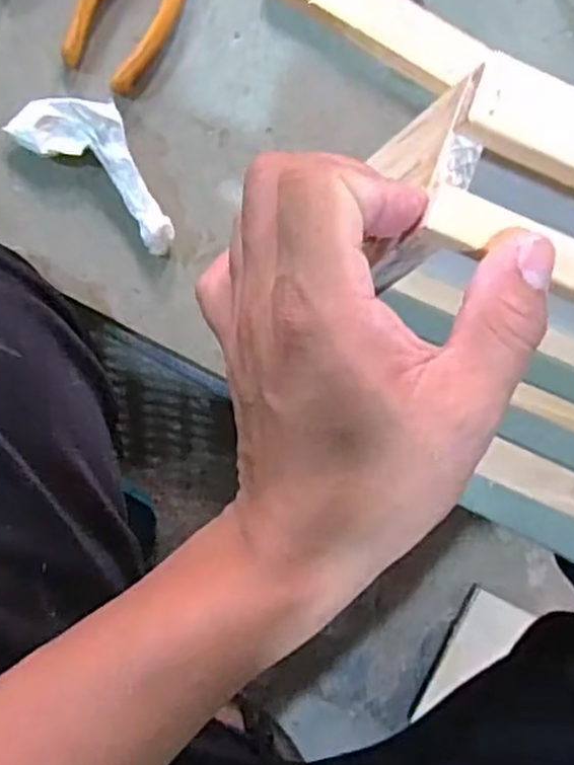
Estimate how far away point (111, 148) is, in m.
0.396
